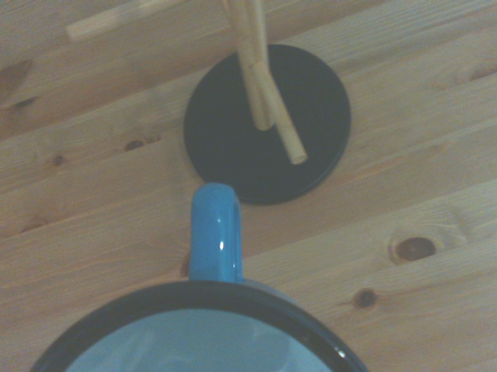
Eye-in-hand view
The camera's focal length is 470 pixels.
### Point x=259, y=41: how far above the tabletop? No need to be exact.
15 cm

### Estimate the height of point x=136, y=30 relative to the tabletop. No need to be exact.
0 cm

